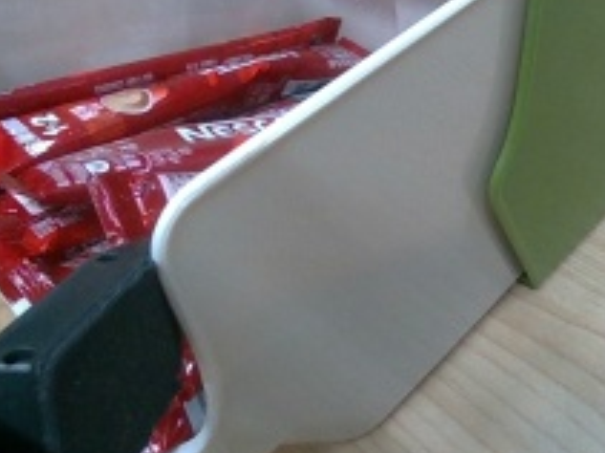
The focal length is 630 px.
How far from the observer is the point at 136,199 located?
6.40 inches

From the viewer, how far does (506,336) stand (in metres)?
0.19

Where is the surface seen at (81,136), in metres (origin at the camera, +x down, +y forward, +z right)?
(-0.024, 0.176, -0.059)

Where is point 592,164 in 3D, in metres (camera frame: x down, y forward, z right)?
(-0.018, 0.178, 0.086)

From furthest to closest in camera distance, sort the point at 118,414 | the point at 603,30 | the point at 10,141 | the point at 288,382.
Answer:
1. the point at 10,141
2. the point at 603,30
3. the point at 288,382
4. the point at 118,414

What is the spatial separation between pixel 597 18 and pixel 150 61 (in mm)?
132

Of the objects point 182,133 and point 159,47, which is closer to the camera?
point 182,133

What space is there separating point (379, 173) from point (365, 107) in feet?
0.04

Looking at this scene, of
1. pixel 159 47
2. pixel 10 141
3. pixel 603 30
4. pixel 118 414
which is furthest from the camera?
pixel 159 47

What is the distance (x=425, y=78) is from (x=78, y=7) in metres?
0.14

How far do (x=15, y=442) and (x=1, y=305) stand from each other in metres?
0.19

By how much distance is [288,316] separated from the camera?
10.4 cm

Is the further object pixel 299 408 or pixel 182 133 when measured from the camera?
pixel 182 133

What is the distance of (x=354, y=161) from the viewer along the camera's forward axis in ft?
0.31

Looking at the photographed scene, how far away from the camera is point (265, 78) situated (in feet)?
0.70

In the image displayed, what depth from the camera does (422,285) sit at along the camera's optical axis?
0.491 ft

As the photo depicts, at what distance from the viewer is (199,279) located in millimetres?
87

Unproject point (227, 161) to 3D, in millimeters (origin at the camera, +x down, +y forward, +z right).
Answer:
(-8, 81, -9)

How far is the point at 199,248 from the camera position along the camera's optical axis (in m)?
0.08

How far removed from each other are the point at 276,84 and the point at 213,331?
5.44 inches

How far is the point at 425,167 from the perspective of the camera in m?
0.11

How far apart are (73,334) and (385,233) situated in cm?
6.2

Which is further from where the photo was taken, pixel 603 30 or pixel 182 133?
pixel 182 133
